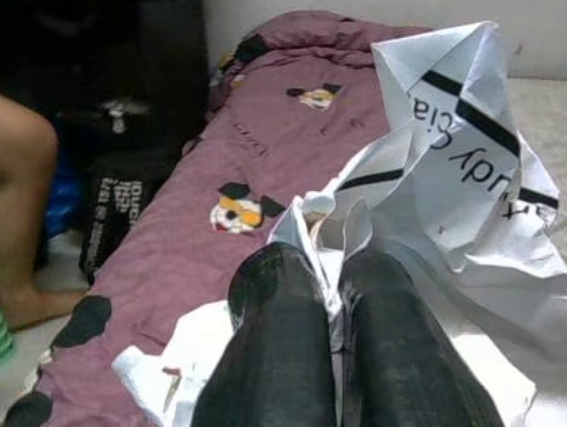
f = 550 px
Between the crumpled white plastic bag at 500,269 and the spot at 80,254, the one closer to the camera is the crumpled white plastic bag at 500,269.
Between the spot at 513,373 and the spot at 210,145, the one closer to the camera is the spot at 513,373.
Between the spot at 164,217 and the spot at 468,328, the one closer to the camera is the spot at 468,328.
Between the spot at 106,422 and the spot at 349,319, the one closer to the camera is the spot at 349,319.
